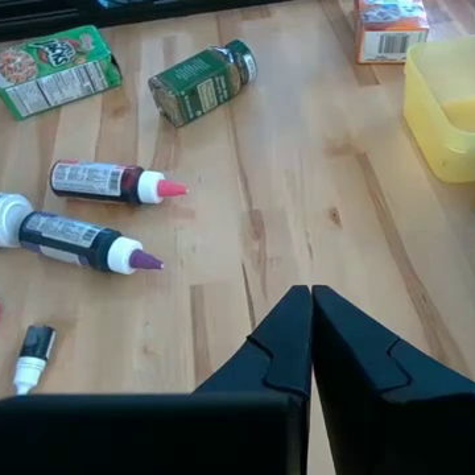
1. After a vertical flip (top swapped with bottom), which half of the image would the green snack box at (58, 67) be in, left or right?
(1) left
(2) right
(1) left
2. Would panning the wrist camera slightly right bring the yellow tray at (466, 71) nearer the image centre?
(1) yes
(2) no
(1) yes
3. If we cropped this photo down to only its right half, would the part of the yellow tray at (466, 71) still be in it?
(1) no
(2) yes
(2) yes
